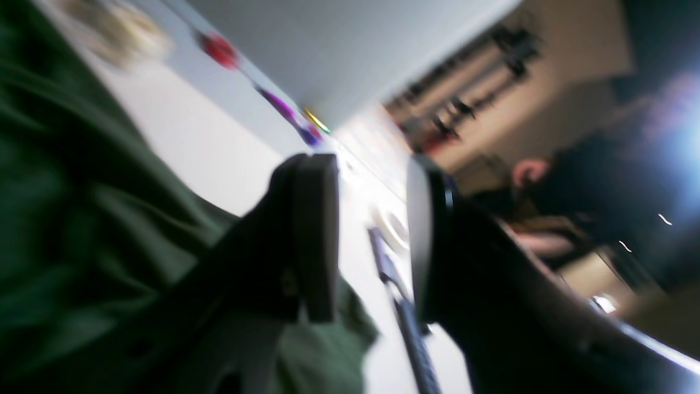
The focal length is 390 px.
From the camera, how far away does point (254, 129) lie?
0.55 metres

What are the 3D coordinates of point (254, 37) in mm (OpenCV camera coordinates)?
(-158, -263, 673)

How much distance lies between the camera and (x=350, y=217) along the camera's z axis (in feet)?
2.10

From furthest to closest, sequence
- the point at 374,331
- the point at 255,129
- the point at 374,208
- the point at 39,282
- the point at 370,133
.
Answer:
1. the point at 370,133
2. the point at 374,208
3. the point at 255,129
4. the point at 374,331
5. the point at 39,282

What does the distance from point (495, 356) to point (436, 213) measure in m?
0.03

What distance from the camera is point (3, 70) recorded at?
28.2 cm

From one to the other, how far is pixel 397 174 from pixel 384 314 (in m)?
0.65

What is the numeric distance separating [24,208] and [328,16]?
557 millimetres

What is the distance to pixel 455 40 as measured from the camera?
0.73 metres

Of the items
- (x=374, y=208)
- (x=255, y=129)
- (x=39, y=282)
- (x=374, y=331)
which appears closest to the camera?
(x=39, y=282)

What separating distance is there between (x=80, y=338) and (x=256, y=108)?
0.45m

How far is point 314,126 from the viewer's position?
0.72m

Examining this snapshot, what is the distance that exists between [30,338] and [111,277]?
50 millimetres

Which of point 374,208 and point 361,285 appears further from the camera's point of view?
point 374,208

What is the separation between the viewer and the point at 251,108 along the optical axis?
1.930 feet

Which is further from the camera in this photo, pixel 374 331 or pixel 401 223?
pixel 401 223

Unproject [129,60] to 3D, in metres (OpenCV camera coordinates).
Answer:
(-0.213, -0.133, 0.399)

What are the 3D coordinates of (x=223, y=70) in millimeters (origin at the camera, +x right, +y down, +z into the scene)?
(-183, -182, 589)

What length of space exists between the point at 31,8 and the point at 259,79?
370 millimetres

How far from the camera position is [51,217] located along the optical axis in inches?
9.40

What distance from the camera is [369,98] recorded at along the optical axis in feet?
2.56

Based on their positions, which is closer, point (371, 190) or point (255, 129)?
point (255, 129)

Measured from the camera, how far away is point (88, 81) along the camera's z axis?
0.34 meters
